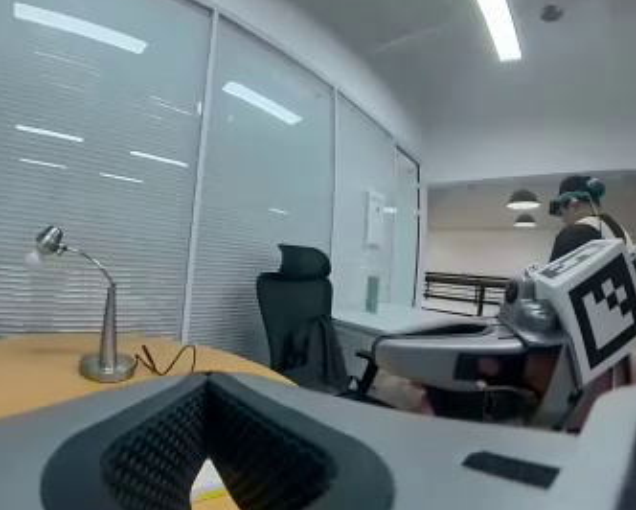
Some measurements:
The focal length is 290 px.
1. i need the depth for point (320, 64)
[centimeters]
201.0
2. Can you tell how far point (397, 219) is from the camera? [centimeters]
316.9
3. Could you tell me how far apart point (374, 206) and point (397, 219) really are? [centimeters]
62.3
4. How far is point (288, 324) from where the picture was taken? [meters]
1.330
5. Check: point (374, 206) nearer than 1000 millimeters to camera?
No.
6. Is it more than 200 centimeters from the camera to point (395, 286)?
Yes.
